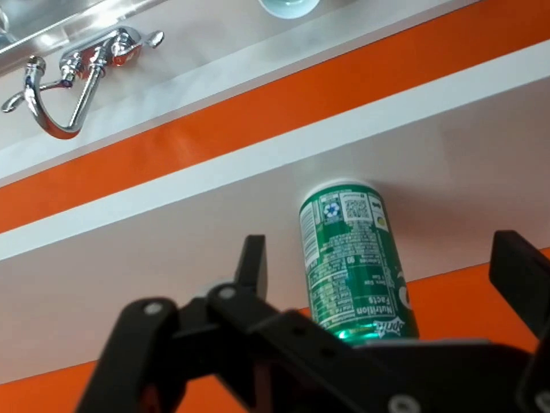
What's the depth to the can at pixel 354,258? Answer: Somewhere near 8.9 inches.
what is distance of the point at 444,283 to the camera Answer: 14.7 inches from the camera.
Tell me which of the point at 223,247 and the shelf at pixel 473,155 is more distant from the lens. Answer: The point at 223,247, I'd say.
